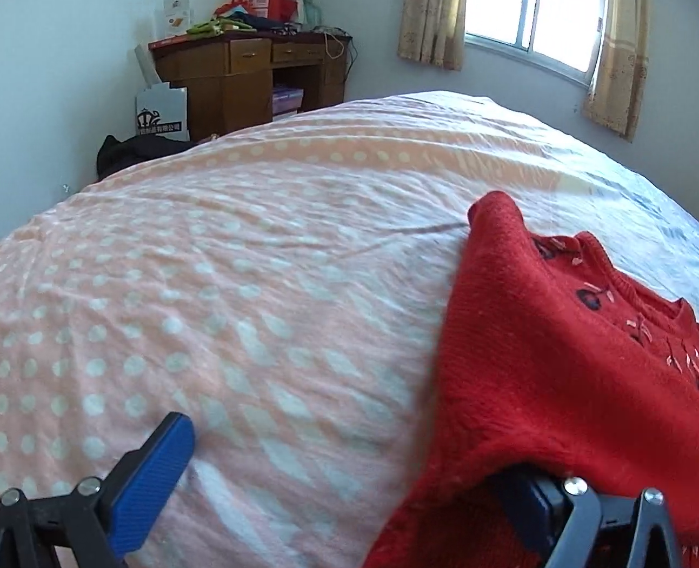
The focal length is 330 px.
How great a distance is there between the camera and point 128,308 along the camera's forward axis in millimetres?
126

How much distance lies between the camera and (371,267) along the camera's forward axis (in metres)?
0.16

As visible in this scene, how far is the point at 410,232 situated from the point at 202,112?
1518mm

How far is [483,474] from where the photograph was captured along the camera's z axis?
0.07 meters

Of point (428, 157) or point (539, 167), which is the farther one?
point (539, 167)

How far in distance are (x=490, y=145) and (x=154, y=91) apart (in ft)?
5.19

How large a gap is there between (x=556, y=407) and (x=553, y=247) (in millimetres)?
159

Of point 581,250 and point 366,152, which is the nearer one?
point 581,250

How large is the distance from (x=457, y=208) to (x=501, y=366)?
150mm

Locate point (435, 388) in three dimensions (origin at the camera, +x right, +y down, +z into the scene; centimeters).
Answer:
(3.3, 3.9, 11.9)

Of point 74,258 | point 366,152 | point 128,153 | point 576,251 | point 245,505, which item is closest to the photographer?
point 245,505

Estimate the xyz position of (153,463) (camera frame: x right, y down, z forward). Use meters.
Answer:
(-0.053, 0.048, 0.068)

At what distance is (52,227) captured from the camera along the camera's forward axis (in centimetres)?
17.0

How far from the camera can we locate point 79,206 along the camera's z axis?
0.20 meters

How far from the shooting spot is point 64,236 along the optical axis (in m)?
0.16

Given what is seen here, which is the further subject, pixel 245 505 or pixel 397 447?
pixel 397 447

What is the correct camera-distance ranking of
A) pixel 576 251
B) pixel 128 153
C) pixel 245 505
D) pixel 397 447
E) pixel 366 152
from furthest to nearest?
pixel 128 153 > pixel 366 152 > pixel 576 251 > pixel 397 447 > pixel 245 505

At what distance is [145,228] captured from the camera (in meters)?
0.17

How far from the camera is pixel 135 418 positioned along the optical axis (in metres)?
0.09

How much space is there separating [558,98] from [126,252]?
2.16m

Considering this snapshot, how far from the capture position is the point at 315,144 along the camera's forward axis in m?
0.27

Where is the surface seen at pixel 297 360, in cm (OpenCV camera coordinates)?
(-1.9, 2.8, 11.8)

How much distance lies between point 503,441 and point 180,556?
0.10m
